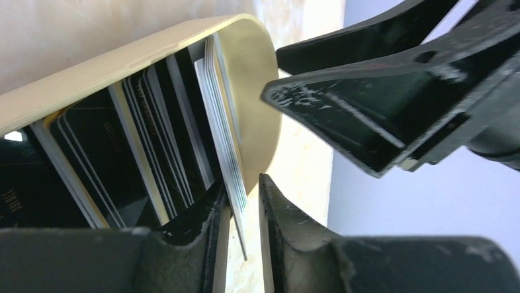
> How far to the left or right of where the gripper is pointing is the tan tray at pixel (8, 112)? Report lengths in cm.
Compared with the fingertips, the tan tray at pixel (8, 112) sits off to the side by 6.6cm left.
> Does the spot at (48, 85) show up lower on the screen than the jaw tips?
No.
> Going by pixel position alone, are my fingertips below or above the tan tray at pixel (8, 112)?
In the picture, the fingertips are below the tan tray at pixel (8, 112).
